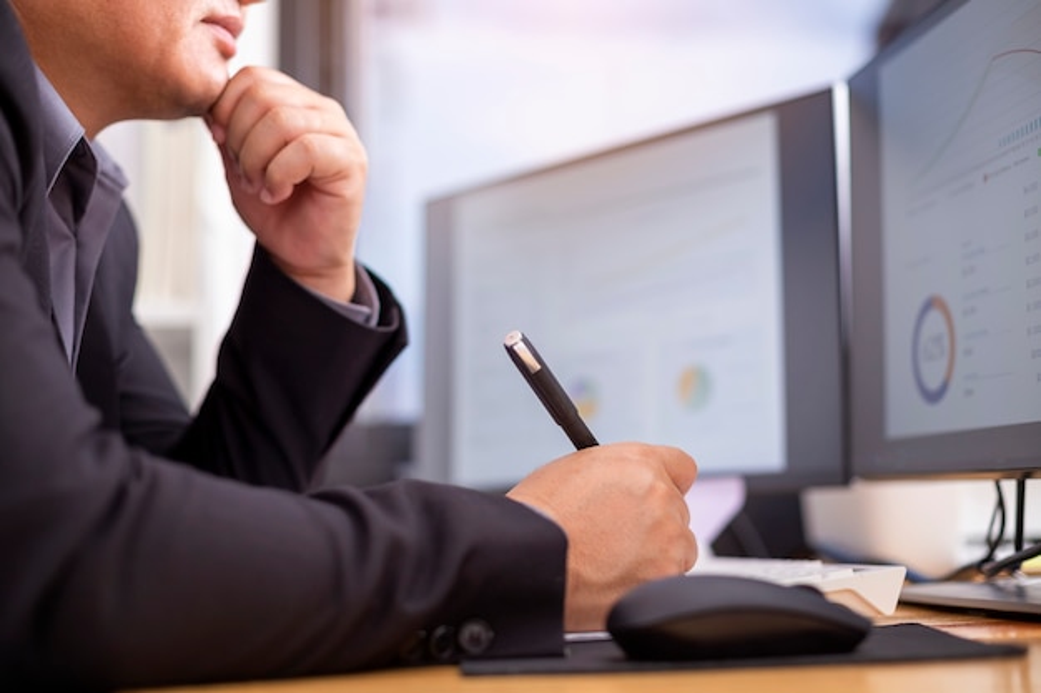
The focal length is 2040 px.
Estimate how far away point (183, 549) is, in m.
0.917
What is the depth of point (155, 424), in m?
1.586
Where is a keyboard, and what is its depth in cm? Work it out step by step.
Location: (822, 577)
Opposite edges: (699, 560), (898, 590)
Size in the image = sqrt((898 - 699)**2 + (590 - 560)**2) = 201 px
Real size ~ 11.2 cm
Distance = focal length * real size / size in the image = 2040 * 11.2 / 201 = 113.7 cm
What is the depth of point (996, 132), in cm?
124.0
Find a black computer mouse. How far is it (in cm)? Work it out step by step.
Location: (730, 619)
Opposite edges: (607, 619), (870, 622)
Size in the image = sqrt((870 - 607)**2 + (622 - 619)**2) = 263 px
Real size ~ 12.0 cm
Distance = focal length * real size / size in the image = 2040 * 12.0 / 263 = 93.1 cm
